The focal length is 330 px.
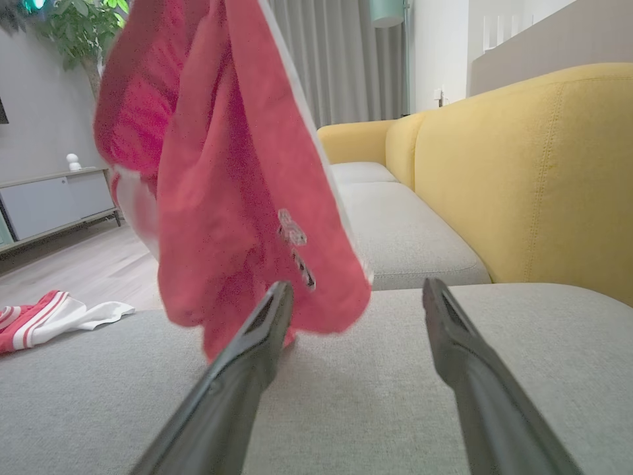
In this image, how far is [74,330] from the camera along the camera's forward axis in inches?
17.85

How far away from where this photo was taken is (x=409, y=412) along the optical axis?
239 mm

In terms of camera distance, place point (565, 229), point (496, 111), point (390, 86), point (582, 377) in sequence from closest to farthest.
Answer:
point (582, 377) → point (565, 229) → point (496, 111) → point (390, 86)

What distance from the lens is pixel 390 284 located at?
1.978ft

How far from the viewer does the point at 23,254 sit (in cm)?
239.5

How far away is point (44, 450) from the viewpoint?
0.827 ft

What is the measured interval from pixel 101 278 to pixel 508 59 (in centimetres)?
211.6

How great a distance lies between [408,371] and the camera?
281 millimetres

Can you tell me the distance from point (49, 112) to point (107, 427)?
337.9 centimetres

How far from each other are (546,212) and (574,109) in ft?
0.528

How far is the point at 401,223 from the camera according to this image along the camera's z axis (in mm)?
826

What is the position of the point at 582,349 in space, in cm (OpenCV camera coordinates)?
(26.2, 10.9, 28.2)

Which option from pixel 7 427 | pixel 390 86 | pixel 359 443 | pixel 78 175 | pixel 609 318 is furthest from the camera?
pixel 390 86

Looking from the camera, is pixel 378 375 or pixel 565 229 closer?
pixel 378 375

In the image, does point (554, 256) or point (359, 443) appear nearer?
point (359, 443)

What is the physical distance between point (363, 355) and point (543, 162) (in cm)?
44.6

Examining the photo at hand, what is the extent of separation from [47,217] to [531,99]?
9.010 ft

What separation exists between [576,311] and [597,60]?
744mm

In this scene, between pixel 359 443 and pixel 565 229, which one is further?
pixel 565 229

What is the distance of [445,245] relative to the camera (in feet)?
2.236

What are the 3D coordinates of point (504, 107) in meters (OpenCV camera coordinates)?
(0.378, -0.263, 0.633)

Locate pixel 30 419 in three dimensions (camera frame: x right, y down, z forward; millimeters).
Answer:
(-251, 159, 288)

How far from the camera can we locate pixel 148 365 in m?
0.342
